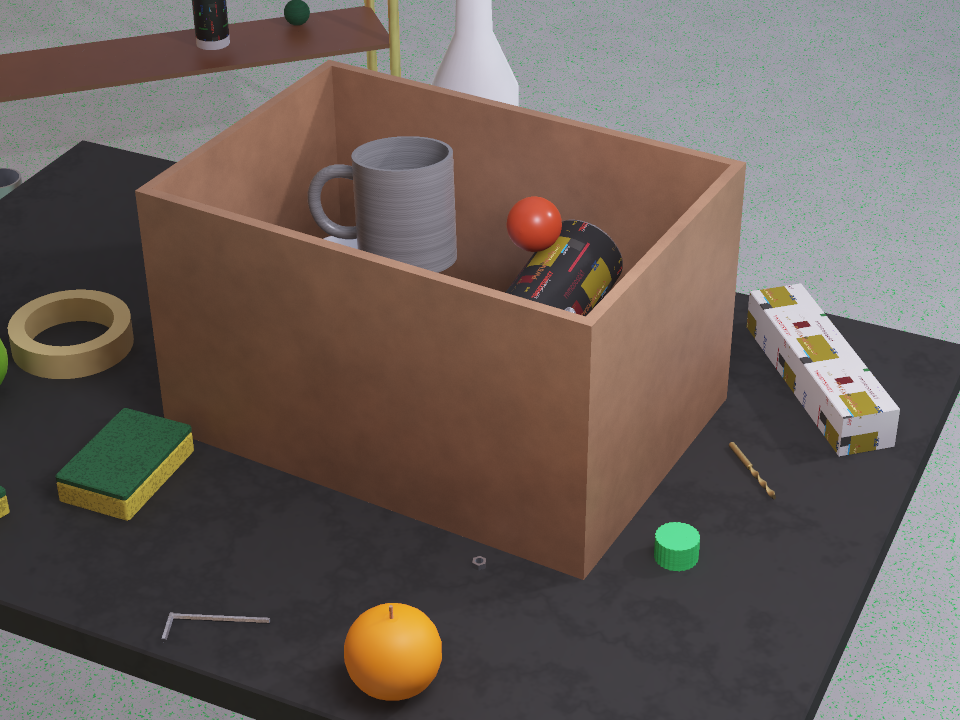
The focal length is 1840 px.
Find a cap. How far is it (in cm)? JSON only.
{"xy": [676, 546], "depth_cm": 133.3}
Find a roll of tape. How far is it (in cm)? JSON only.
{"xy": [73, 355], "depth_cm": 153.8}
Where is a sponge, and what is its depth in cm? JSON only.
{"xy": [125, 464], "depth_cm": 140.9}
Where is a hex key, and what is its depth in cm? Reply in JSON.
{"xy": [209, 618], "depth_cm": 129.8}
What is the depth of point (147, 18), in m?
3.717
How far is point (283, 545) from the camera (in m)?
1.368
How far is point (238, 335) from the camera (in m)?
1.389
